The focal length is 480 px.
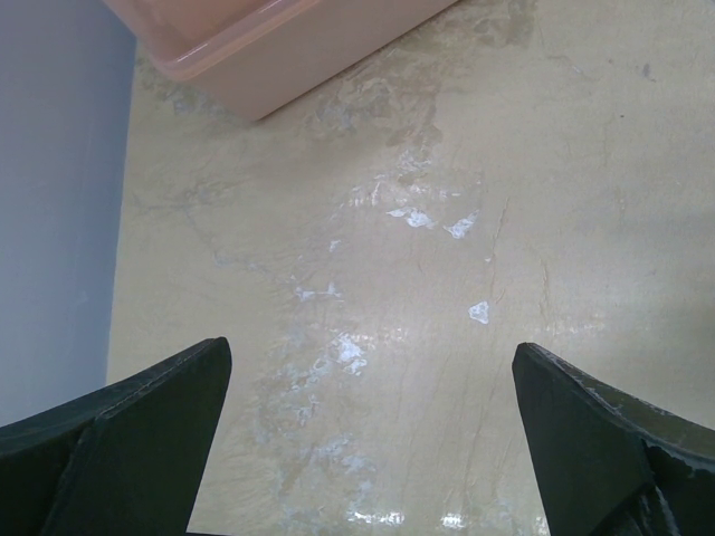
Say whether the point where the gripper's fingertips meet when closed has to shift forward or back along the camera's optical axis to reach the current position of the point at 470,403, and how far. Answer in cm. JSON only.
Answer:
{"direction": "forward", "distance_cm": 21.5}

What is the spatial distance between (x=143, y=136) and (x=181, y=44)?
17.2 centimetres

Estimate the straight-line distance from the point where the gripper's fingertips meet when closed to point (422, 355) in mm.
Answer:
240

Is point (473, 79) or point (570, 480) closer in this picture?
point (570, 480)

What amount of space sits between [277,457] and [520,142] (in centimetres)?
32.6

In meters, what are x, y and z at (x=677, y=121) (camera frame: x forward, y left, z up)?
(0.353, -0.249, 0.114)

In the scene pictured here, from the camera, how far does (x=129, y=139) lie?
493mm

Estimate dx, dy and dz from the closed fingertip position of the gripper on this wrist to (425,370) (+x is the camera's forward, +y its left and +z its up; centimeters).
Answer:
(22.9, -4.9, -5.5)

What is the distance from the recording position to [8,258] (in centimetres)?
40.3

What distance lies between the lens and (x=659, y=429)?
0.077 metres

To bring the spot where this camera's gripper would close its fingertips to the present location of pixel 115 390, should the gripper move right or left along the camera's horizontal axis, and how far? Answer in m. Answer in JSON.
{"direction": "left", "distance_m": 0.054}

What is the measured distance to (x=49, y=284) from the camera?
0.436m

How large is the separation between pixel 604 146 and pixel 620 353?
161 millimetres

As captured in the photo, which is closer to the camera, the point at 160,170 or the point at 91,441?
the point at 91,441

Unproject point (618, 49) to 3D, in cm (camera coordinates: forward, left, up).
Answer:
(37.4, -21.2, 17.8)

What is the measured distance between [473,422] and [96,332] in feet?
1.160

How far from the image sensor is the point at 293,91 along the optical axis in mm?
425

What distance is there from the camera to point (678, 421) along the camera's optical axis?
0.080 m

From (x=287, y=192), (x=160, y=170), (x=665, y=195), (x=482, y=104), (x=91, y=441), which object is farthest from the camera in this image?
(x=160, y=170)

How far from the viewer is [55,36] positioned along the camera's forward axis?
0.446m

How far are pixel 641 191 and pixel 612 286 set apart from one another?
0.254ft

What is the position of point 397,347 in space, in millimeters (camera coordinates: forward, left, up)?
(386, -33, -64)

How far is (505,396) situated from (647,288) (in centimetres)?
13.3

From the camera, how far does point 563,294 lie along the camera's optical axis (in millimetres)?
357

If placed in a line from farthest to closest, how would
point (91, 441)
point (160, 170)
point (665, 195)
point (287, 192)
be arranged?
1. point (160, 170)
2. point (287, 192)
3. point (665, 195)
4. point (91, 441)

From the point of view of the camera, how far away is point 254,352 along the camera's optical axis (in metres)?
0.420

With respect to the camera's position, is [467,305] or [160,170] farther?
[160,170]
